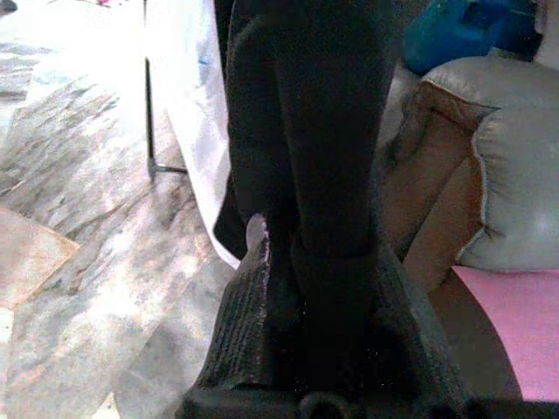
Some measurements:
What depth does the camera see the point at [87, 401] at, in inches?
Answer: Approx. 26.7 in.
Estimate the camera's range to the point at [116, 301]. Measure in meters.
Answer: Approx. 0.814 m.
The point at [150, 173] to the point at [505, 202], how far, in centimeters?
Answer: Approx. 93.7 cm.
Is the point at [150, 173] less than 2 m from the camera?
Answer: Yes.
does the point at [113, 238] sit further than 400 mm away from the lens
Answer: Yes.
